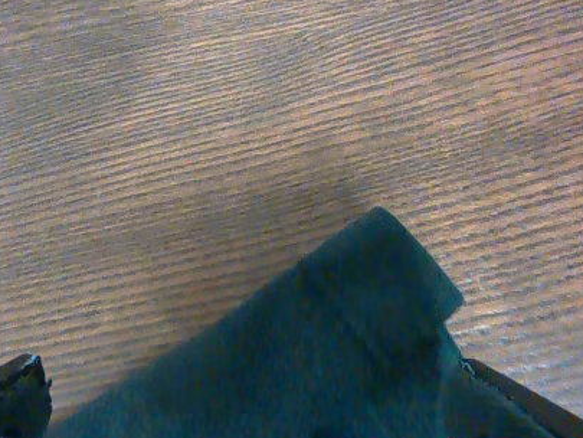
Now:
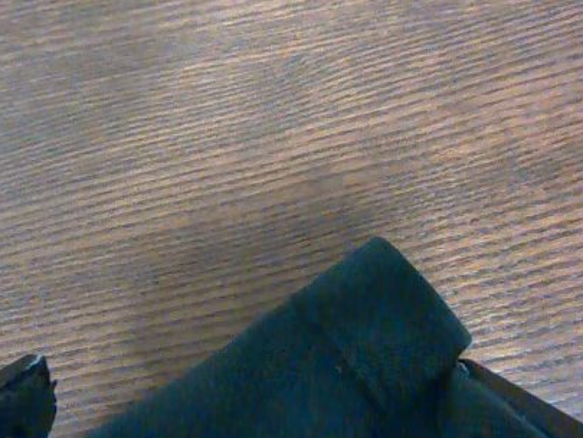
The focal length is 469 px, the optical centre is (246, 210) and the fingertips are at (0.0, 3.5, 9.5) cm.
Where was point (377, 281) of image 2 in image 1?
[377, 248]
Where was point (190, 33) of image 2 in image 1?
[196, 12]
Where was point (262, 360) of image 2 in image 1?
[269, 321]
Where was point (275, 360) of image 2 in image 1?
[281, 321]
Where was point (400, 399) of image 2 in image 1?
[396, 355]
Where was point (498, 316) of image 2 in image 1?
[487, 276]
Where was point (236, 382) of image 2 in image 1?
[246, 341]
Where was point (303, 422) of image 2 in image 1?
[307, 377]
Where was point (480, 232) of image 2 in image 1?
[471, 199]
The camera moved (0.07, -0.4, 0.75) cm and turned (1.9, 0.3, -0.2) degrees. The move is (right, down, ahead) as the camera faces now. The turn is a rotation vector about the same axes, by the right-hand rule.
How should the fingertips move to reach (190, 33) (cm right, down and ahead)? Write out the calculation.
In image 1: (196, 12)
Lens distortion: small
Without the rotation = (196, 12) rotated by (-1.9, -0.3, 0.2) degrees = (195, 30)
Shift in x = 195 - 190 = 5 px, too small to triangulate
Depth ≈ 13.6 cm
Right of the camera = (x - centre x) · depth / focal length = (190 - 246) · 13.6 / 469 = -1.6 cm
Down from the camera = (y - centre y) · depth / focal length = (33 - 210) · 13.6 / 469 = -5.1 cm
Offset = (right, down, depth) - fingertips = (-1.6, -5.1, 13.6) - (0.0, 3.5, 9.5) = (-1.6, -8.6, 4.1) cm
Between the fingers? no
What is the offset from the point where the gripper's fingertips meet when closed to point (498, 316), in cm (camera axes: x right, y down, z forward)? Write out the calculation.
In image 1: (487, 276)
Lens distortion: small
Without the rotation = (487, 276) rotated by (-1.9, -0.3, 0.2) degrees = (485, 293)
Shift in y = 293 - 316 = -23 px
Pixels from centre = 293 - 210 = 83 px
Depth = (focal length · move down - pixels from centre · move ahead) / shift = (469 · (-0.4) - 83 · 0.75) / (-23) = (-187.6 - 62.25) / (-23) = -249.85 / (-23) = 10.9 cm
Right of the camera = (x - centre x) · depth / focal length = (498 - 246) · 10.9 / 469 = 5.9 cm
Down from the camera = (y - centre y) · depth / focal length = (316 - 210) · 10.9 / 469 = 2.5 cm
Offset = (right, down, depth) - fingertips = (5.9, 2.5, 10.9) - (0.0, 3.5, 9.5) = (5.9, -1.0, 1.4) cm
Between the fingers? no
